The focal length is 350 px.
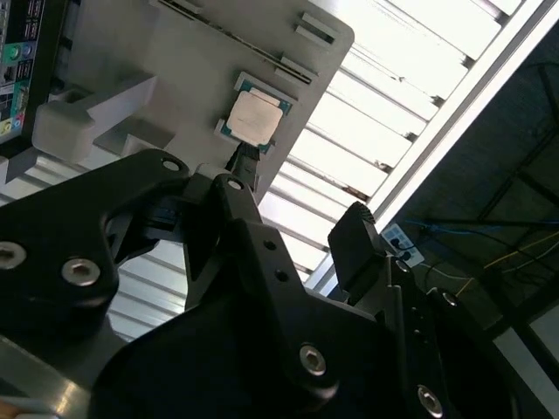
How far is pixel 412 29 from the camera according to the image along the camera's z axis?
0.296m

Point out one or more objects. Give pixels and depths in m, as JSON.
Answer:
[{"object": "tray", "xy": [193, 53], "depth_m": 0.303}, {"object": "cpu", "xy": [255, 116], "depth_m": 0.315}]

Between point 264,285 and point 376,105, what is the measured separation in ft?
0.967

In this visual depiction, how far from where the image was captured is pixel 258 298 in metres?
0.074

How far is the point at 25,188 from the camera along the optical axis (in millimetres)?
382

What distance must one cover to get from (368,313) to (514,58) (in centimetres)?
31.8

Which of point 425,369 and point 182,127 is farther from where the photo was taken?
point 182,127

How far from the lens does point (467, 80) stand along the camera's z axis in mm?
313

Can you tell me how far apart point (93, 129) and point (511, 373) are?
23.1cm

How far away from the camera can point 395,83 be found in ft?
1.046

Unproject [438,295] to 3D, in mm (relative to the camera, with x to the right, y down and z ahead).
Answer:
(53, 29, 114)

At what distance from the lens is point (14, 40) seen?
0.265m

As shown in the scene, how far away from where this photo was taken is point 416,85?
319mm

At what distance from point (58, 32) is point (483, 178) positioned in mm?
1322

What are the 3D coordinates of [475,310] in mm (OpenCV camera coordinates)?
(892, 467, 1548)

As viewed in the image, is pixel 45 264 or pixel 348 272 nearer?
pixel 45 264

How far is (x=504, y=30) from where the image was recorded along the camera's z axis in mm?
292

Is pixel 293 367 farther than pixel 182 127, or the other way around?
pixel 182 127
